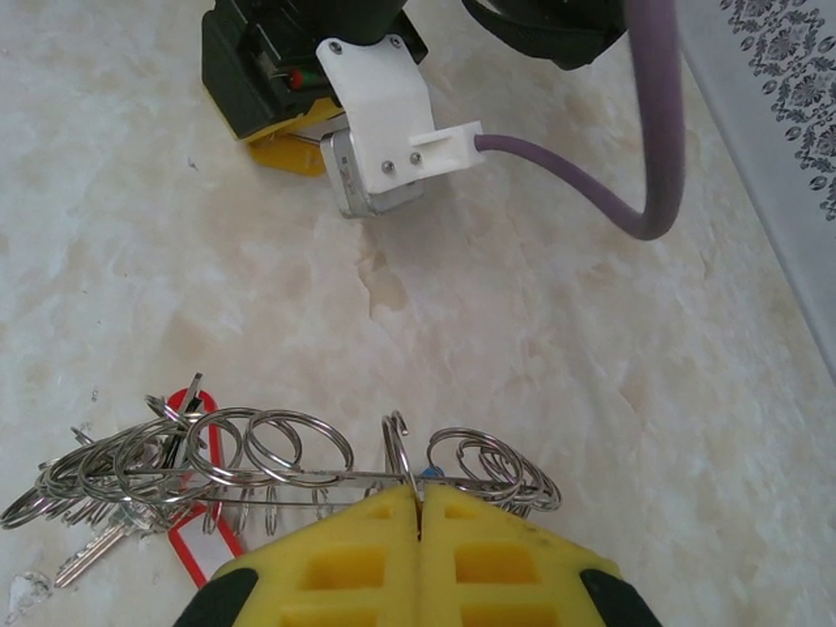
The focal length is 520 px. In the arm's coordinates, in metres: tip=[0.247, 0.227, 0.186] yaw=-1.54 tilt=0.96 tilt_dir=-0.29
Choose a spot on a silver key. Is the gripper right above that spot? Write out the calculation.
Silver key: pixel (135, 516)
Where the gripper would land: (269, 541)
Gap right in the image ≈ -0.058 m
Gap up in the image ≈ 0.009 m
Image right, in the arm's axes = (cos(yaw), sin(yaw)) = (cos(-1.54), sin(-1.54)) = (0.031, -1.000)
Image up, in the arm's axes = (-sin(yaw), cos(yaw)) = (1.000, 0.031)
Move = gap right × image right + gap up × image up = -0.058 × (0.031, -1.000) + 0.009 × (1.000, 0.031) = (0.007, 0.058) m
Goal = tip + move = (0.247, 0.227) + (0.007, 0.058) = (0.254, 0.285) m
Distance to move = √(0.007² + 0.058²) = 0.058 m
Lined up (within 0.02 m)? 0.058 ≥ 0.02, so no
